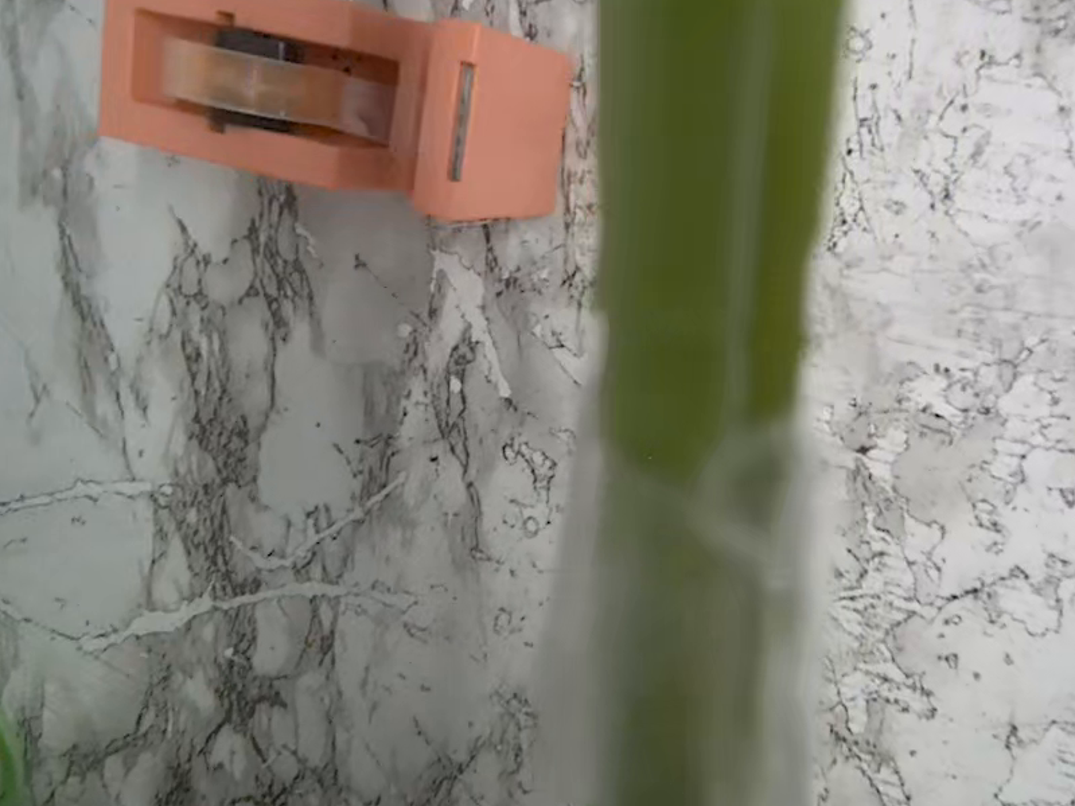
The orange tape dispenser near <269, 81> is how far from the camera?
About 21.9cm.
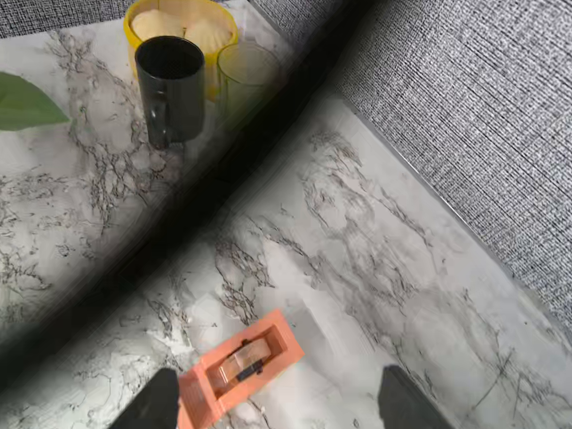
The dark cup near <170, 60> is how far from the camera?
About 44.1cm.
